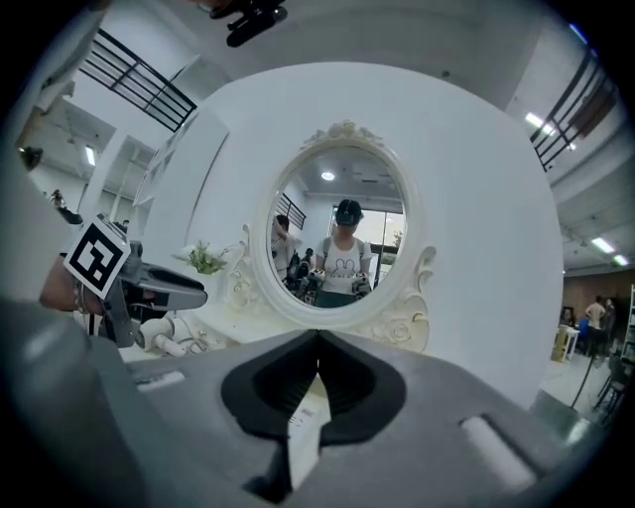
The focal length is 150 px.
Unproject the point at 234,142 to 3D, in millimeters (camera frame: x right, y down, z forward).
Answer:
(-539, -718, 763)

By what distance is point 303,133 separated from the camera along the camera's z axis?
56.1cm

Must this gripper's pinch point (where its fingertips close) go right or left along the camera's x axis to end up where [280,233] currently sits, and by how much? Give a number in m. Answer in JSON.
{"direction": "left", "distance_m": 0.133}

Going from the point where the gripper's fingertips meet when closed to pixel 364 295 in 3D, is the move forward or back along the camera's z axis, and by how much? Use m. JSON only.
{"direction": "forward", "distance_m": 0.299}

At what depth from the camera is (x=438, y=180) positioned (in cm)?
36.3

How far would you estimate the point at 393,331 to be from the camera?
12.91 inches

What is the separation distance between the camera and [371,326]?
0.357 metres

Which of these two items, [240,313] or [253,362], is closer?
[253,362]

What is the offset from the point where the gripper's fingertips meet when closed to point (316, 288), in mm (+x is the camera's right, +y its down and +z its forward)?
(1, 60, 368)

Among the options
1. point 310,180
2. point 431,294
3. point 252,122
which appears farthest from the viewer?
point 252,122

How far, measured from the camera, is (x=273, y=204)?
547 millimetres

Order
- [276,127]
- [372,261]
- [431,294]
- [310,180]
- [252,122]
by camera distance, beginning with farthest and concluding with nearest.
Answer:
[252,122] → [276,127] → [310,180] → [372,261] → [431,294]

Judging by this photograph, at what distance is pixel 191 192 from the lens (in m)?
0.726

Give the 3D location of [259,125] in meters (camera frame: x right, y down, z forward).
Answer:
(-0.352, -0.771, 0.705)

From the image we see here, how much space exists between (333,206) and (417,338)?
0.475 meters

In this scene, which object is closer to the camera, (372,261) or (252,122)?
(372,261)

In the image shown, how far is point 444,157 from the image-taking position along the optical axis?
1.197ft

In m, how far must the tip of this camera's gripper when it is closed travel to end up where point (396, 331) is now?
0.329

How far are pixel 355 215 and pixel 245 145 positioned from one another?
770 mm

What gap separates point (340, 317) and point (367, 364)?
0.337 meters

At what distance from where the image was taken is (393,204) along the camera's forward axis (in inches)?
17.12

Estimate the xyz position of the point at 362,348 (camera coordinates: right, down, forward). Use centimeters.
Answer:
(2.5, 5.4, 7.4)

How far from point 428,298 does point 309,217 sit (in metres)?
0.449

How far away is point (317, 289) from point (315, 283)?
0.022 meters

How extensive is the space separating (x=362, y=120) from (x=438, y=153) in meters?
0.322

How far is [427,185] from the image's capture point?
14.58 inches

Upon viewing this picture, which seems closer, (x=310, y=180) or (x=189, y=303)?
(x=189, y=303)
